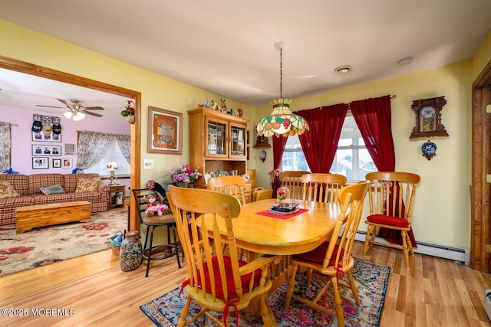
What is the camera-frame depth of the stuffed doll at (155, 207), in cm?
252.9
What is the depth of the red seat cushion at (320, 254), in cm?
152.6
